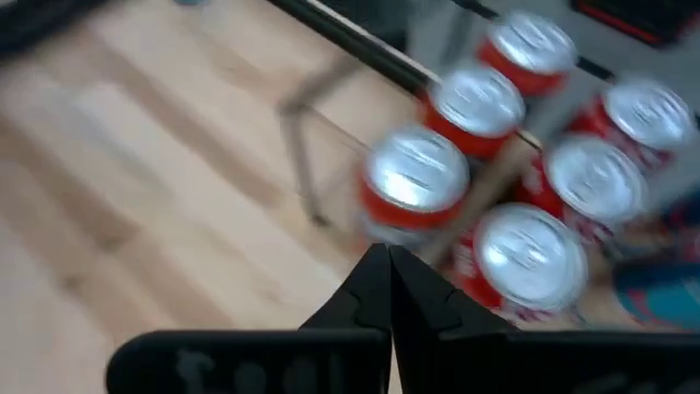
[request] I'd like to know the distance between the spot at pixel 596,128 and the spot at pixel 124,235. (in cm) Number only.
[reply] 40.5
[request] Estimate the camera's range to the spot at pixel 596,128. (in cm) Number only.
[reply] 22.3
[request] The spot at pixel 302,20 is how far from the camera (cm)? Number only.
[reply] 46.0
